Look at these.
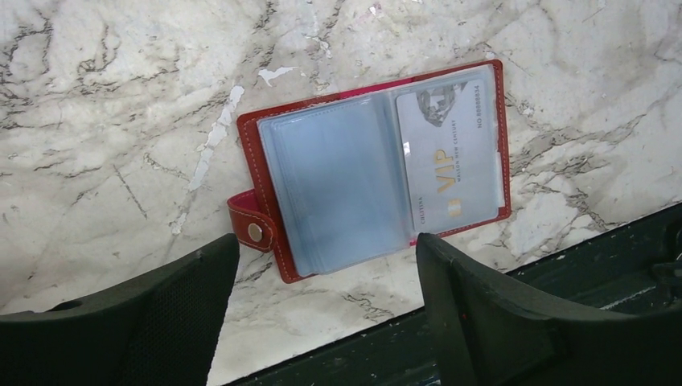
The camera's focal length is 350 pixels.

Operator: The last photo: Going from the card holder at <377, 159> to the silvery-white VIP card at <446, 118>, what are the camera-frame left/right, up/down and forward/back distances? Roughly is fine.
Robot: Right: 4 cm, then up: 2 cm, then forward: 0 cm.
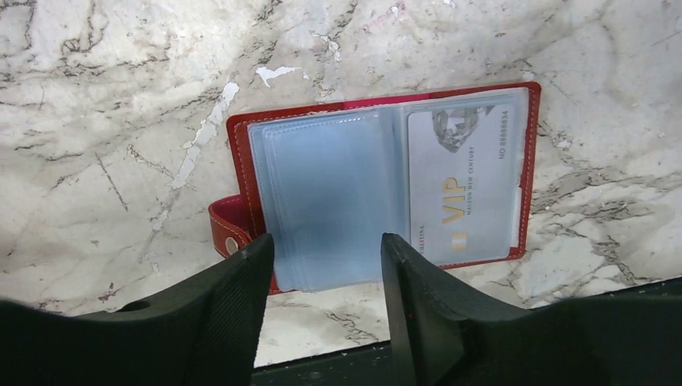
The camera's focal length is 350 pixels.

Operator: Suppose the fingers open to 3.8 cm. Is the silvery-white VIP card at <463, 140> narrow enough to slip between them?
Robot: Nope.
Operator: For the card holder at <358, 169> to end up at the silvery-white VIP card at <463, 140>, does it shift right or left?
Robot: Right.
